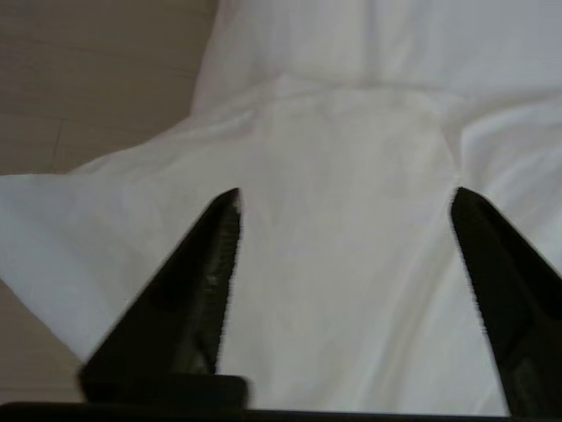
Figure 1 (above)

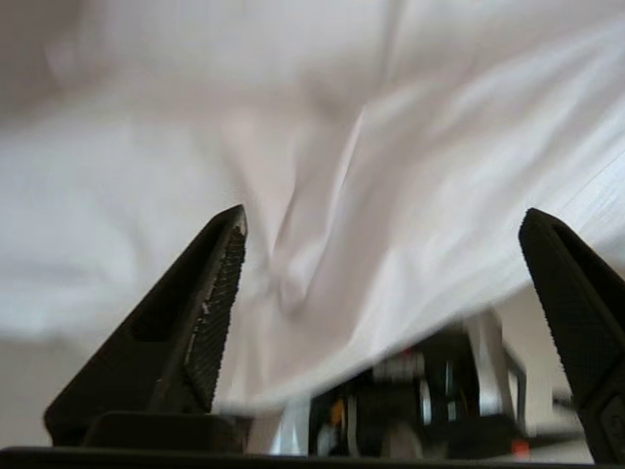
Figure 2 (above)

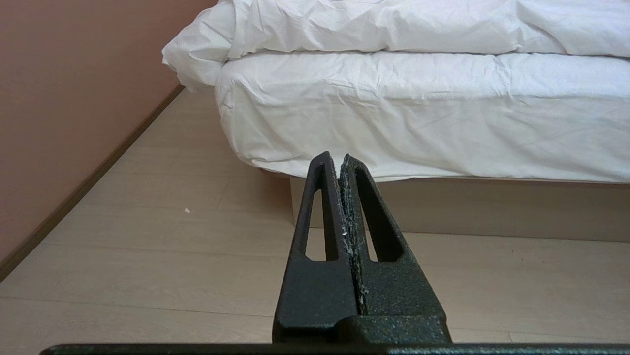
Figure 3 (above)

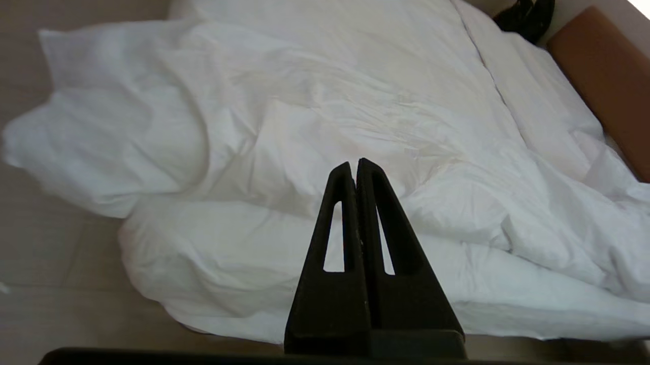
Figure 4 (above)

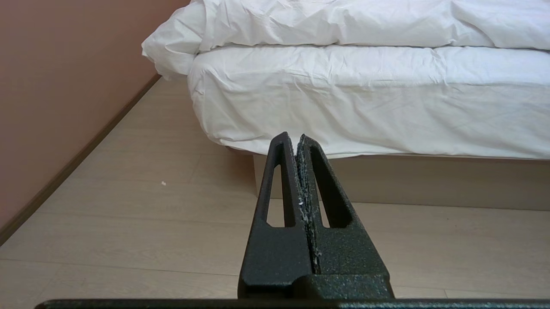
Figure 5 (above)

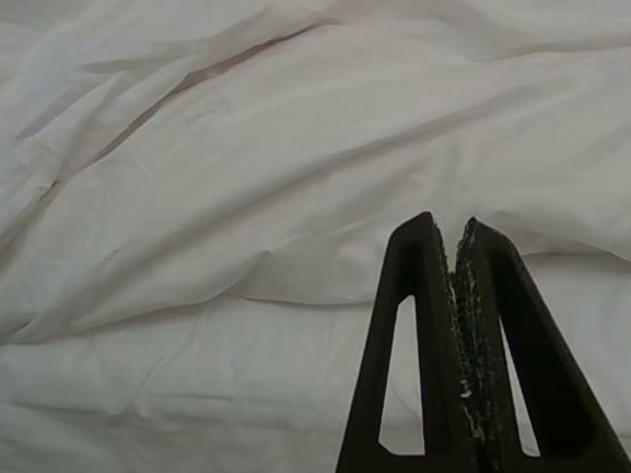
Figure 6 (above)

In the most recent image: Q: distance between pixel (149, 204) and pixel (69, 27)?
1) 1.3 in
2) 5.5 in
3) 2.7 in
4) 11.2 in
2
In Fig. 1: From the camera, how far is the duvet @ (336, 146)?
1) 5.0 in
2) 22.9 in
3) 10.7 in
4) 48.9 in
3
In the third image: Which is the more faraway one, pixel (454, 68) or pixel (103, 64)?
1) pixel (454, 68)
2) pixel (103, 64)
2
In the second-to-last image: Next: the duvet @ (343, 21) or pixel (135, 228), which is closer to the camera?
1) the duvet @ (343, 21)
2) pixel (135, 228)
1
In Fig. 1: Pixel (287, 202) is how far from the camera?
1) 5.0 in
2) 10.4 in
2
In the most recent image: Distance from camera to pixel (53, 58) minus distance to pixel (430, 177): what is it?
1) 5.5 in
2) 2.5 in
2
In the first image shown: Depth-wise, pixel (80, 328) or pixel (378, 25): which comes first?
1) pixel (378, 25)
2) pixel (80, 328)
2
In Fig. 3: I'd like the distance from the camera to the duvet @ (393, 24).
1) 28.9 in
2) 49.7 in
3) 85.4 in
1
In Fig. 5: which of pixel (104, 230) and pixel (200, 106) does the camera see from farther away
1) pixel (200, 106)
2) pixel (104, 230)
2
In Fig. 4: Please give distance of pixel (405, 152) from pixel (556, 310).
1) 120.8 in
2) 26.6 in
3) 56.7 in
2
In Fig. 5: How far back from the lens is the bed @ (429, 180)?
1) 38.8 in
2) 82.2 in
1
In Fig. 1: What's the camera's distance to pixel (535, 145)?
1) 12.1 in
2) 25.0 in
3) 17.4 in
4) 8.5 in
1
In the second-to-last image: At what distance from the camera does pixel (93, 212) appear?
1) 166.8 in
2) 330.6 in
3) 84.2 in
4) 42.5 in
4
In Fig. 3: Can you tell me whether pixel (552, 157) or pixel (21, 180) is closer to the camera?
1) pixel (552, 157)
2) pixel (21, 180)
1
